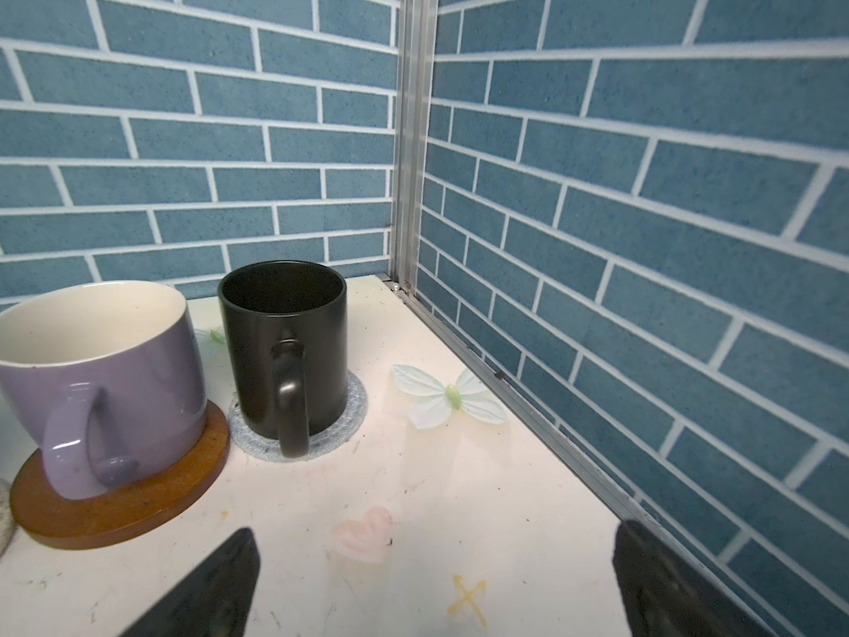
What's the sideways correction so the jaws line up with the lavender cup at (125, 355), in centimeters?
left 15.2 centimeters

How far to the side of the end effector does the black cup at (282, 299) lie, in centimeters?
left 11.8 centimeters

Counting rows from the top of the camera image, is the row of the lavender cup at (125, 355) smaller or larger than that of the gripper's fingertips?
smaller

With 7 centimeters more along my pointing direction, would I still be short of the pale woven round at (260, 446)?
yes

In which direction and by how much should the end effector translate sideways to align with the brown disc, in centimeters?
left 18.1 centimeters

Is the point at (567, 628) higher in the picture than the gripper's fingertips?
no

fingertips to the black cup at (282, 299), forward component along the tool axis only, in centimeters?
20.3 centimeters

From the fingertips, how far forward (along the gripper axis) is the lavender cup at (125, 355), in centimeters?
9.2 centimeters

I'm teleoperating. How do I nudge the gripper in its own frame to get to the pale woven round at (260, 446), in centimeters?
left 12.1 centimeters, then down 9.4 centimeters, then forward 13.2 centimeters

